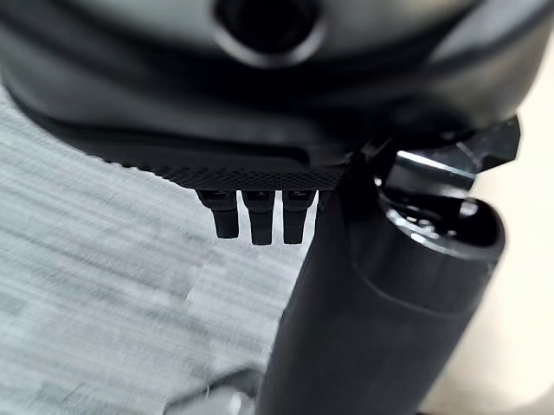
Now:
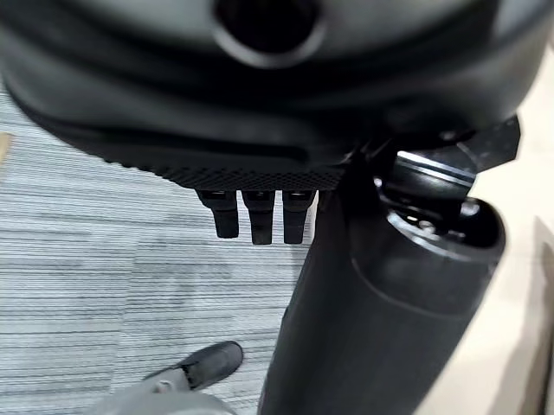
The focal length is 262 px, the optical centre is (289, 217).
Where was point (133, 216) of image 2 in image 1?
hidden
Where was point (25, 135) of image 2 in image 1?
hidden
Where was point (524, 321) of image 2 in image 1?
out of view
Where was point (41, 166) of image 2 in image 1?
hidden
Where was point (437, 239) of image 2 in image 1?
on the gripper
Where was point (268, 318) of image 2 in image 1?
hidden
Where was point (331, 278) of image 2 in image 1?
on the gripper
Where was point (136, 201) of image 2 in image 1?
hidden
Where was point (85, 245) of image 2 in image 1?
hidden
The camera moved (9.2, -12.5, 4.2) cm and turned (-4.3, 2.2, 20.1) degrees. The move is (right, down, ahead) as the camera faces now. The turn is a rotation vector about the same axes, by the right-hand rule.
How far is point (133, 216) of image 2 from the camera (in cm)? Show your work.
Match in image 1: hidden, so can't triangulate
Estimated depth ≈ 62.7 cm
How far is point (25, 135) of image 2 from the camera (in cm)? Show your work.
Match in image 1: hidden, so can't triangulate
Estimated depth ≈ 63.2 cm
